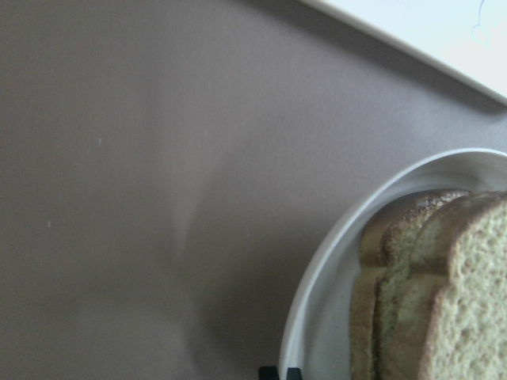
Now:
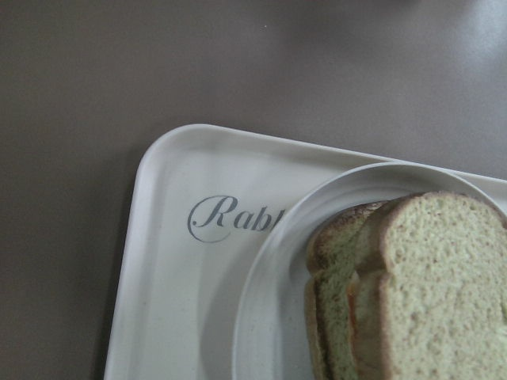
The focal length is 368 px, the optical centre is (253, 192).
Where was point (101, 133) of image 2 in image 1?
out of view
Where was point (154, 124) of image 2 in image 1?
out of view
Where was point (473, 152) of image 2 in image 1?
out of view
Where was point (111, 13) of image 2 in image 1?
out of view
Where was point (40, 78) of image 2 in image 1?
out of view
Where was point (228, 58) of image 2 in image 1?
out of view
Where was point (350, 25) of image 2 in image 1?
out of view
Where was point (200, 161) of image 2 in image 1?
out of view
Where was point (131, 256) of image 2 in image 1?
out of view
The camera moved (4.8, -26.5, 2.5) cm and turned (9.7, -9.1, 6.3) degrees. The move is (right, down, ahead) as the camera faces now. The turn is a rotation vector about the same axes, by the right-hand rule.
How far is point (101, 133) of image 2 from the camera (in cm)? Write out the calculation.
Same point in image 1: out of view, so can't triangulate
Depth ≈ 20.3 cm
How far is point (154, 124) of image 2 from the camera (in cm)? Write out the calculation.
Same point in image 1: out of view, so can't triangulate
Depth ≈ 21.1 cm
